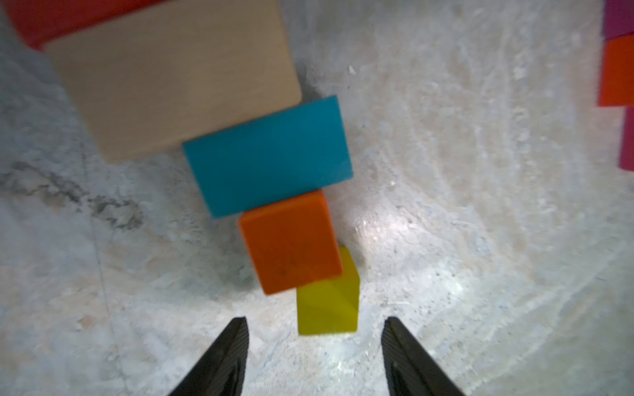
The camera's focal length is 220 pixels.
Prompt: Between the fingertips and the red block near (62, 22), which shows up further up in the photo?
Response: the red block near (62, 22)

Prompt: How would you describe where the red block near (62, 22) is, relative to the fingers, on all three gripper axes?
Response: 66 mm to the left, 101 mm up, 10 mm forward

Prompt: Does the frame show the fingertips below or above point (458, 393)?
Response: above

